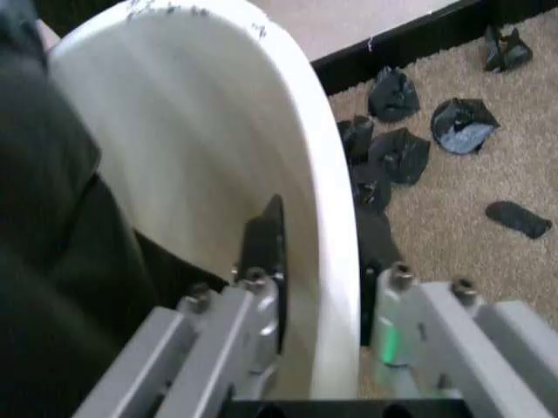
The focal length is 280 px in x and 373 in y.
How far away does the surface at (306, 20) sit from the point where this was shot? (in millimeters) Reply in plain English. From where the picture was taken, the surface at (306, 20) is about 364 millimetres away.
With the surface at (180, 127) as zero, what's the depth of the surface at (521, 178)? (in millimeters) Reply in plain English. Behind the surface at (180, 127), at a greater camera distance, sits the surface at (521, 178), by 141 millimetres.
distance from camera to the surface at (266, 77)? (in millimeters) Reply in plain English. The distance between the lens and the surface at (266, 77) is 118 millimetres.
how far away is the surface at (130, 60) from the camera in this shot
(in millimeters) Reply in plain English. In this image, the depth of the surface at (130, 60) is roughly 155 millimetres.
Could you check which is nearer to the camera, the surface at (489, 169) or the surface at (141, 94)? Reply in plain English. Looking at the surface at (489, 169) and the surface at (141, 94), the camera sits closer to the surface at (141, 94).
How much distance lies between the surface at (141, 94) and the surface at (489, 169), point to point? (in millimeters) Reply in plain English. The surface at (141, 94) and the surface at (489, 169) are 369 millimetres apart.
